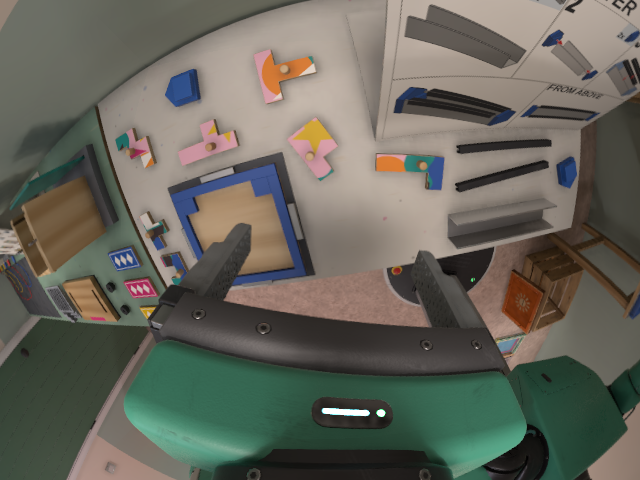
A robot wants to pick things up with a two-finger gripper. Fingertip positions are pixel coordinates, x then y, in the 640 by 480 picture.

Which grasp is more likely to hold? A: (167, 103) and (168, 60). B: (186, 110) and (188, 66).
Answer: B

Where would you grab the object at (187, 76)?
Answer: [[178, 113], [188, 64]]

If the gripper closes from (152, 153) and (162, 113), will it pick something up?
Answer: No

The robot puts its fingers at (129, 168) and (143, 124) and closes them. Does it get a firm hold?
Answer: Yes

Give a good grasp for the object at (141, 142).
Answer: [[131, 163], [140, 131]]

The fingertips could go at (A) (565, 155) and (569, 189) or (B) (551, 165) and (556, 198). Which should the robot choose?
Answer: A

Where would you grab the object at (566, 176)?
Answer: [[561, 191], [571, 151]]

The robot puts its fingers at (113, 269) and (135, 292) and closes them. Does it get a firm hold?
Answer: No

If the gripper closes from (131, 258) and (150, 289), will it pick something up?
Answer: No

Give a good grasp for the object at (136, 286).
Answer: [[133, 274], [148, 299]]

